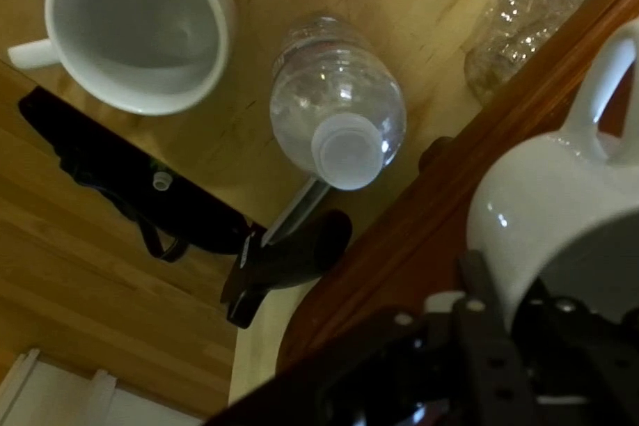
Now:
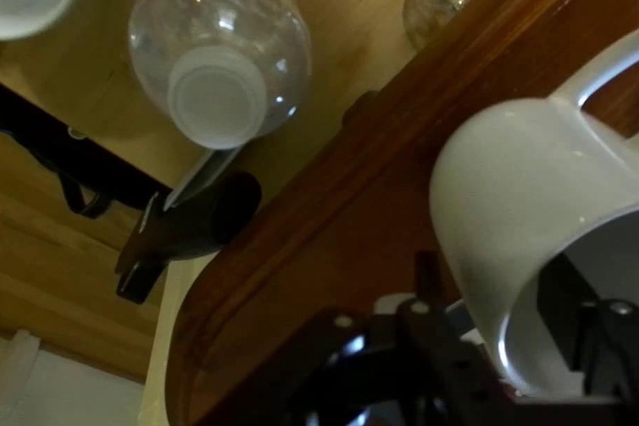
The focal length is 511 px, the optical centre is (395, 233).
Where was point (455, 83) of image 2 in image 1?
[521, 127]
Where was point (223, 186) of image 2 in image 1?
[322, 223]
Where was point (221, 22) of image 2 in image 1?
[342, 93]
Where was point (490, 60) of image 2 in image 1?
[550, 108]
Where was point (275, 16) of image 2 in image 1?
[378, 83]
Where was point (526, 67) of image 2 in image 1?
hidden
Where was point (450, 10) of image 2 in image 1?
[507, 64]
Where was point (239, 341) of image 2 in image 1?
hidden
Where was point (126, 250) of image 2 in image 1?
[230, 282]
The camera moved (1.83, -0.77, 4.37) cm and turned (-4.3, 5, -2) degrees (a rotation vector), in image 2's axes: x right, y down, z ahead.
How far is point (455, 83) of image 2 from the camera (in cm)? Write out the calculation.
Match in image 1: (521, 127)
Lens distortion: small
With the camera's turn undone = (521, 127) rotated by (4.3, -5, 2) degrees = (481, 92)
Shift in x = 481 - 455 = 26 px
Pixels from centre = 481 - 395 = 86 px
Depth = (focal length * move right - pixels from centre * move ahead) / shift = (511 * 1.83 - 86 * 4.37) / 26 = (935.13 - 375.82) / 26 = 559.31 / 26 = 21.5 cm
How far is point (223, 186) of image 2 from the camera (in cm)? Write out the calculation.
Match in image 1: (322, 223)
Lens distortion: small
With the camera's turn undone = (322, 223) rotated by (4.3, -5, 2) degrees = (276, 181)
Shift in x = 276 - 223 = 53 px
Pixels from centre = 276 - 395 = -119 px
Depth = (focal length * move right - pixels from centre * move ahead) / shift = (511 * 1.83 - (-119) * 4.37) / 53 = (935.13 - (-520.03)) / 53 = 1455.16 / 53 = 27.5 cm
